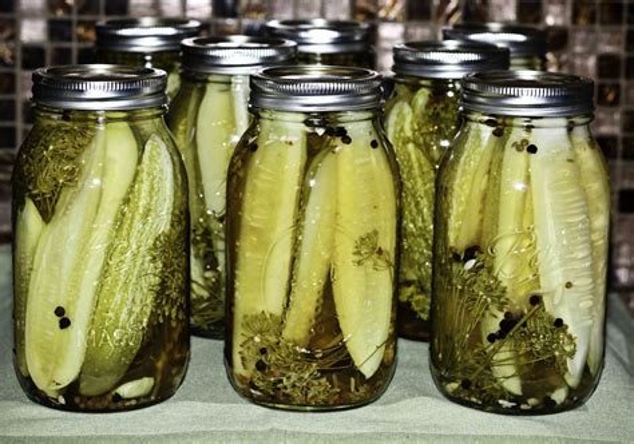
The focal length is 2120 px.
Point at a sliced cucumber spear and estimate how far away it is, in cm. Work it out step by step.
Position in the image: (76, 260)
Opposite edges: (39, 388), (117, 123)
Size in pixels = sqrt((117 - 39)^2 + (388 - 123)^2) = 276 px
Real size: about 15.3 cm
Distance from the camera = focal length * real size / size in pixels = 2120 * 15.3 / 276 = 117.5 cm
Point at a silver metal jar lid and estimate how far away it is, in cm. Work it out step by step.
Position in the image: (99, 87)
Opposite edges: (34, 86), (165, 87)
Size in pixels = sqrt((165 - 34)^2 + (87 - 86)^2) = 131 px
Real size: about 7.2 cm
Distance from the camera = focal length * real size / size in pixels = 2120 * 7.2 / 131 = 116.5 cm
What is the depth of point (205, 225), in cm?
130.9
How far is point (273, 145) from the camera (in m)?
1.181
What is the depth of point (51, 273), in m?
1.172
